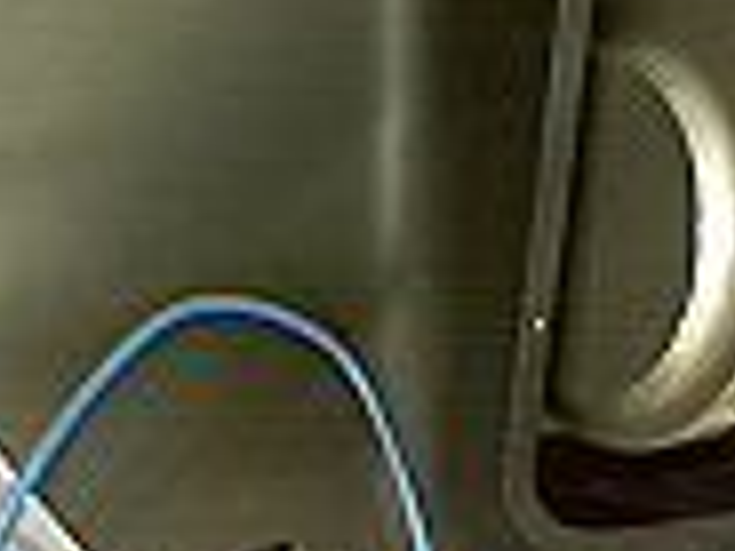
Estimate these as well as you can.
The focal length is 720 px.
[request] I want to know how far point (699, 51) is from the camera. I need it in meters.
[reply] About 0.167 m from the camera.
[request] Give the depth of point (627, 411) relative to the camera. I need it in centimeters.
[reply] It's about 18.8 cm away.
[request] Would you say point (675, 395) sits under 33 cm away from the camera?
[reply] Yes.
